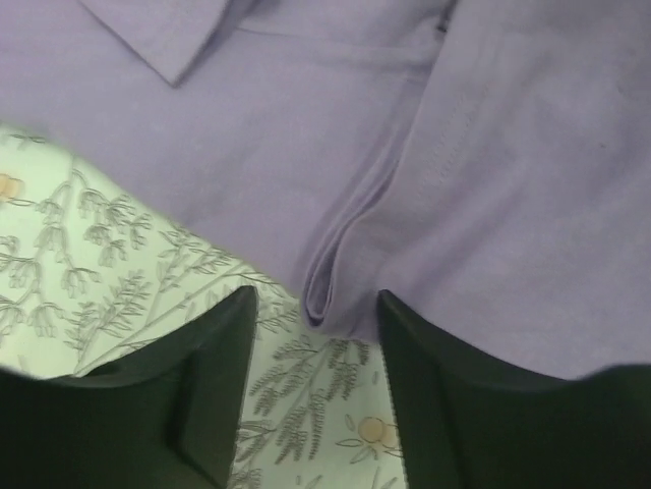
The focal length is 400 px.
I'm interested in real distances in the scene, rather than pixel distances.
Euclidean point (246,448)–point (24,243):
0.14 m
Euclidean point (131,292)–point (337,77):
0.13 m
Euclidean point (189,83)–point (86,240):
0.08 m
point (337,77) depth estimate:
0.17 m
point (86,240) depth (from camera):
0.18 m
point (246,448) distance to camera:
0.17 m
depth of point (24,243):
0.18 m
